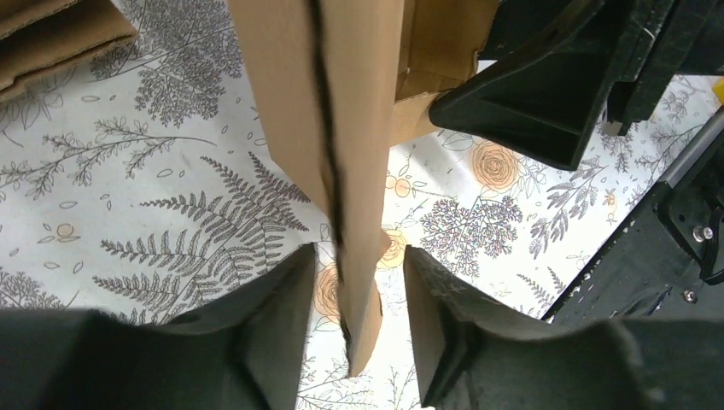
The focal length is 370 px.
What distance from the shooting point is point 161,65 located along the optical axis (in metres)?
0.22

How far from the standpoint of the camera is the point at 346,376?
0.23 m

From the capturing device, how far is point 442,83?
0.25m

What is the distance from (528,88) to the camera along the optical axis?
168mm

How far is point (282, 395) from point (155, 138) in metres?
0.18

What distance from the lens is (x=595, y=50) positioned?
0.457 ft

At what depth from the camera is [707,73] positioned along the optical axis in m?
0.15

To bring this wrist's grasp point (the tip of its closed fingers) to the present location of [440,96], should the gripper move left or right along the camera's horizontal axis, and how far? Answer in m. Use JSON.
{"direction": "right", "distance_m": 0.045}

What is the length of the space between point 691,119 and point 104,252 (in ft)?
1.59

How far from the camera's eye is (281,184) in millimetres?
233

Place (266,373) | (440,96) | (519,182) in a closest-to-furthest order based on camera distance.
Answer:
(266,373), (440,96), (519,182)

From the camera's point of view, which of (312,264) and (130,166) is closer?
(312,264)

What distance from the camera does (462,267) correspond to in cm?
25.7

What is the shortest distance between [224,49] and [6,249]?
0.540 feet

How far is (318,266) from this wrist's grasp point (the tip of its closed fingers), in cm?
8.8

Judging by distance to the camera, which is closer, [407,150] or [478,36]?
[478,36]

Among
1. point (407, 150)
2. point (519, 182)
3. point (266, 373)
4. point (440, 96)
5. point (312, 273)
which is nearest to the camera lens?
point (266, 373)

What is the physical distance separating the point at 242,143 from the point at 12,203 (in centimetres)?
12.3

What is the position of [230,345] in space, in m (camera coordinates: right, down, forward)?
(-0.022, 0.023, 0.061)

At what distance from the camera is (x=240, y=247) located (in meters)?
0.22

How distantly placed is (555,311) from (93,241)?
307 mm

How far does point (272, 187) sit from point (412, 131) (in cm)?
9.3

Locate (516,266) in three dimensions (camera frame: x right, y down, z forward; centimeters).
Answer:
(11.3, 4.3, 26.9)

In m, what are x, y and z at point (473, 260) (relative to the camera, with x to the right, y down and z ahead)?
(0.078, 0.037, 0.260)

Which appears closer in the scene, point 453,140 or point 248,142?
point 248,142

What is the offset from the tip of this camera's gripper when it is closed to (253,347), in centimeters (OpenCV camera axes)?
(-2.0, 0.9, -7.6)

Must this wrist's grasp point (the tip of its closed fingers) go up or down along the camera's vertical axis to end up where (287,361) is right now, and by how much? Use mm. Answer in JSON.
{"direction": "down", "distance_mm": 25}
